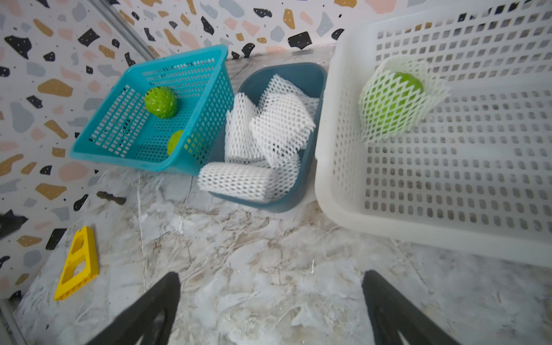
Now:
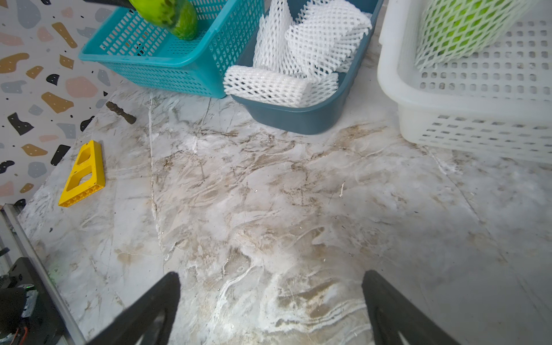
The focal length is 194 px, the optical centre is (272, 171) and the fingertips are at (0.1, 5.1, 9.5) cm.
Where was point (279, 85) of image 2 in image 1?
[246, 182]
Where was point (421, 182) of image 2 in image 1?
[378, 254]
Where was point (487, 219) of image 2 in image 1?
[434, 289]
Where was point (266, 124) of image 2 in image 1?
[242, 204]
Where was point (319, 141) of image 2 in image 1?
[290, 216]
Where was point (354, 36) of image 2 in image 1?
[303, 134]
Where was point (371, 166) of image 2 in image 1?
[336, 240]
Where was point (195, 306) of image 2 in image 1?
out of view
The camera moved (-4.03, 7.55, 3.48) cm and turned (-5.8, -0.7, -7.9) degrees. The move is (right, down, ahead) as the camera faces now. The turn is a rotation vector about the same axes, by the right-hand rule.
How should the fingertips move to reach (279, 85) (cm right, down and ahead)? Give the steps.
Match in image 1: (246, 182)
Lens distortion: small, but non-square pixels can throw off triangulation
Estimated depth ≈ 22.4 cm
Right of the camera ≈ 0.9 cm
Down from the camera ≈ -9.3 cm
From the fingertips = (right, down, depth) − fingertips = (0.9, -9.3, 22.4) − (0.1, 5.1, 9.5) = (0.8, -14.4, 12.9) cm
Would closing now pinch that exact spot? no
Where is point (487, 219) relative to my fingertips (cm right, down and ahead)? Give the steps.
Match in image 1: (434, 289)
Lens distortion: small
Corrected for the turn = (434, 289) rotated by (5.8, 0.7, 7.9) degrees = (413, 284)
Disparity in x = 413 − 487 = -74 px
Pixels from centre = 413 − 272 = 141 px
Depth = (focal length × move right − pixels from centre × move ahead) / disparity = (194 × (-4.03) − 141 × 3.48) / (-74) = (-781.82 − 490.68) / (-74) = -1272.5 / (-74) = 17.2 cm
Right of the camera ≈ 19.2 cm
Down from the camera ≈ 4.0 cm
From the fingertips = (right, down, depth) − fingertips = (19.2, 4.0, 17.2) − (0.1, 5.1, 9.5) = (19.1, -1.1, 7.7) cm
Would closing now pinch that exact spot? no
